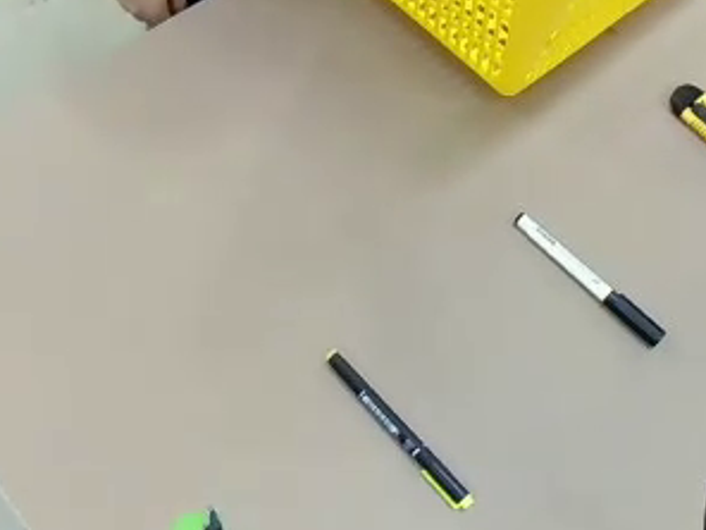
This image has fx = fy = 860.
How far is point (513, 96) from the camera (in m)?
0.688
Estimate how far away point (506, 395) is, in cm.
57.1
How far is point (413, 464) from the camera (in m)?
0.541
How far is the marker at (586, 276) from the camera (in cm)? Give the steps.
Physical span ≈ 13.7 cm
Endpoints: (518, 216), (659, 340)
Apparent span = √((659 - 518)² + (340 - 216)²) = 188 px
Depth = focal length · physical span / apparent span = 860 · 13.7 / 188 = 62.7 cm
